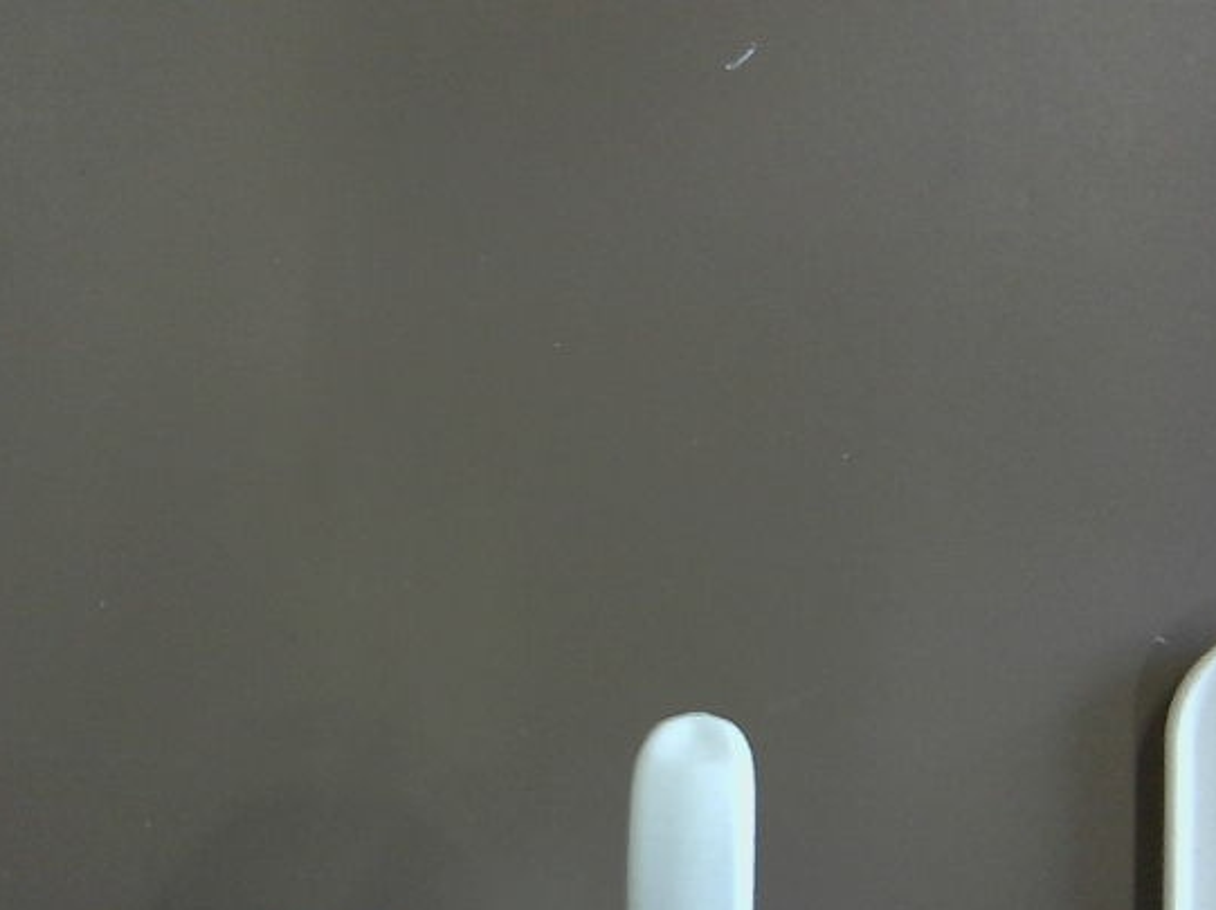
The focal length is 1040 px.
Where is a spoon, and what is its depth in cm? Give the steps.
Location: (695, 902)
Edge pixels: (628, 895), (754, 895)
Size in pixels = 754 - 628 = 126 px
True size ≈ 1.8 cm
Depth = focal length × true size / size in pixels = 1040 × 1.8 / 126 = 14.9 cm
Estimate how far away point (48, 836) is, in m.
0.35
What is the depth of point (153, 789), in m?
0.34
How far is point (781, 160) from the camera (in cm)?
31.2
